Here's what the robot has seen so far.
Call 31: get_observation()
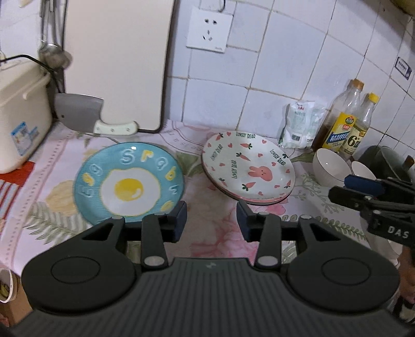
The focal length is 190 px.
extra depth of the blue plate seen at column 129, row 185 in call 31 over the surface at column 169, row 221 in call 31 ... 22.8 centimetres
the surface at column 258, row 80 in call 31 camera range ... 43.0 centimetres
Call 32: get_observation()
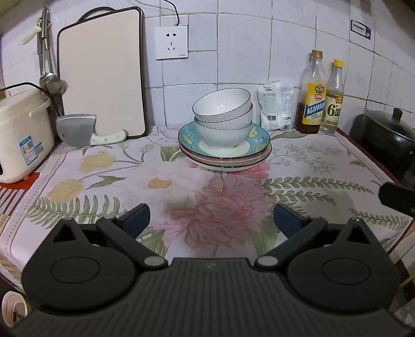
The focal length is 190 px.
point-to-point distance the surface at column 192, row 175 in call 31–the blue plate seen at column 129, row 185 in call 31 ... 12.5 centimetres
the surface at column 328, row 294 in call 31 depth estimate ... 3.8 centimetres
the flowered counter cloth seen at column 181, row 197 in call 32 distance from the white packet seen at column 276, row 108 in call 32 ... 36.9 centimetres
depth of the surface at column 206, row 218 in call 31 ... 31.9 centimetres
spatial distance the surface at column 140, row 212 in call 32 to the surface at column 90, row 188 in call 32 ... 28.0 centimetres
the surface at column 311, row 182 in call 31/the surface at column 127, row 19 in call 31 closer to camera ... the surface at column 127, row 19 in call 31
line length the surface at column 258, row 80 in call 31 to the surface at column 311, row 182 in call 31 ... 28.3 centimetres
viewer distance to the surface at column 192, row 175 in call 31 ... 38.4 centimetres
